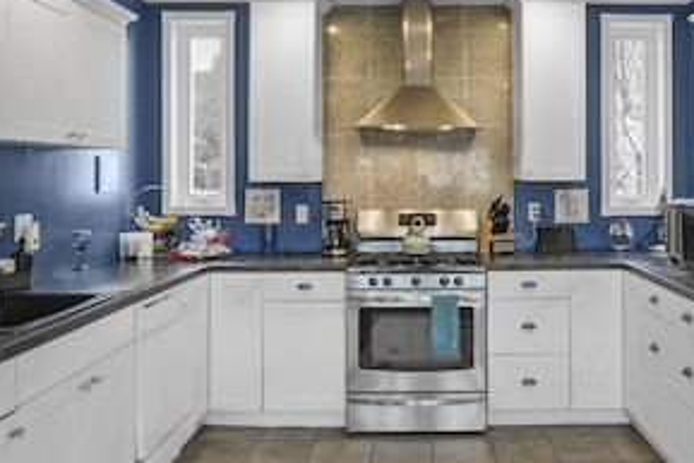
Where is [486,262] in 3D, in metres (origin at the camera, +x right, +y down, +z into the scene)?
(0.79, 0.17, 4.26)

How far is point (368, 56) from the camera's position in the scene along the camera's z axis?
16.0 feet

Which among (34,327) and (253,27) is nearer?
(34,327)

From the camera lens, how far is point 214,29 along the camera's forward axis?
4.90 meters

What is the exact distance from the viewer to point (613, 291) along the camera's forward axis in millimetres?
4132

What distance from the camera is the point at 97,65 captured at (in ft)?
12.2

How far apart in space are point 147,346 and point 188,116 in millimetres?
1917

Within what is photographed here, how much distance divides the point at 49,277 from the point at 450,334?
199 centimetres

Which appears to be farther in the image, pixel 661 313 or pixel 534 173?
pixel 534 173

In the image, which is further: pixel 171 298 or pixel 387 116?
pixel 387 116

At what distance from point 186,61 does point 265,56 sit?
0.64 m

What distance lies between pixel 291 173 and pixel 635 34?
92.5 inches

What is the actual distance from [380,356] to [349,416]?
0.36 metres

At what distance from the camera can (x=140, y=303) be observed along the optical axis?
132 inches

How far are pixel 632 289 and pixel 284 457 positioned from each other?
6.52 ft

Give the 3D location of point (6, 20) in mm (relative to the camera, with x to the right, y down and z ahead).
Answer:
(-1220, -774, 2925)

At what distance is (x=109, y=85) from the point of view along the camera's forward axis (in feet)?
12.6

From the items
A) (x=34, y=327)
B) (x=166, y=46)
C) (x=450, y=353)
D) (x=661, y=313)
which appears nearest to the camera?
(x=34, y=327)

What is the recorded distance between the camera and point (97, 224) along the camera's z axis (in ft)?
14.4

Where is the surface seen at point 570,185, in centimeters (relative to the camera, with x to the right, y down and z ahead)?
(143, -29, 477)

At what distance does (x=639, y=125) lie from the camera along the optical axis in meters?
4.72

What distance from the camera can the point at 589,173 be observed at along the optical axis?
187 inches

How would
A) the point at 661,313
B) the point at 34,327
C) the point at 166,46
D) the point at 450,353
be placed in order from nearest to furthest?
the point at 34,327, the point at 661,313, the point at 450,353, the point at 166,46
